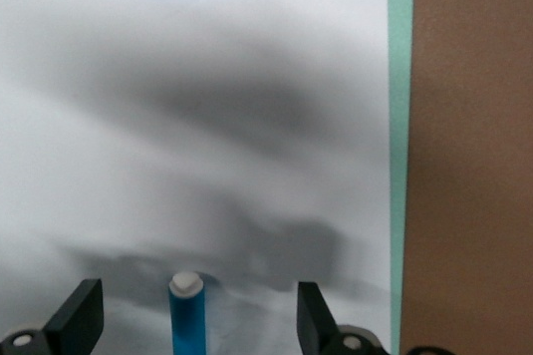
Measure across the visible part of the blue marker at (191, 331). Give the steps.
Physical span ≈ 1.5 cm
Endpoints: (171, 332), (205, 331)
Span in the image = sqrt((205 - 171)^2 + (332 - 331)^2) = 34 px
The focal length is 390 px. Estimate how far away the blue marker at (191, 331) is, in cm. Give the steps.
Distance from the camera = focal length * physical span / span in the image = 390 * 1.5 / 34 = 17.2 cm
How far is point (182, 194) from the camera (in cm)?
16.8
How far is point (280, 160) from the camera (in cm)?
16.1
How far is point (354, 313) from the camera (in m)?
0.179
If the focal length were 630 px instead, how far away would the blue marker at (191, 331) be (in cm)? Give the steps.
Distance from the camera = focal length * physical span / span in the image = 630 * 1.5 / 34 = 27.8 cm
